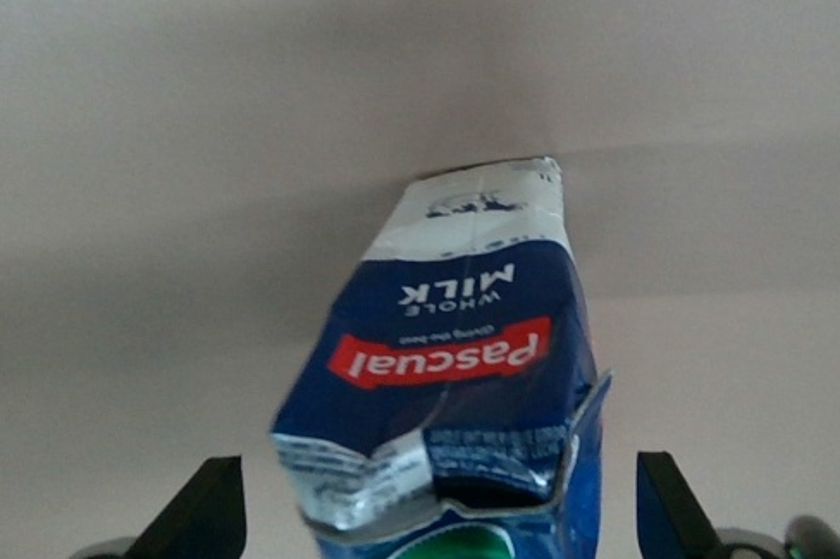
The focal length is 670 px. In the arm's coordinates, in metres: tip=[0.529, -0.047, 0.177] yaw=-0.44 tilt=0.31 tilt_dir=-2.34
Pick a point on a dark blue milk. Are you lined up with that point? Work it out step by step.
Dark blue milk: at (448, 377)
Where the gripper would land: (440, 465)
Gap right in the picture ≈ 0.003 m
Gap up in the picture ≈ 0.025 m
Picture right, in the arm's axes = (cos(yaw), sin(yaw)) = (cos(-0.44), sin(-0.44)) = (0.905, -0.426)
Picture up, in the arm's axes = (-sin(yaw), cos(yaw)) = (0.426, 0.905)
Move = gap right · picture right + gap up · picture up = 0.003 · (0.905, -0.426) + 0.025 · (0.426, 0.905) = (0.013, 0.021) m
Goal = tip + move = (0.529, -0.047) + (0.013, 0.021) = (0.542, -0.026) m
Distance to move = √(0.013² + 0.021²) = 0.025 m
Lined up (within 0.02 m)? 0.025 ≥ 0.02, so no
